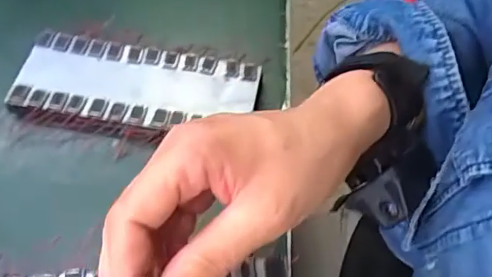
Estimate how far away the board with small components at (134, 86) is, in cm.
42.8
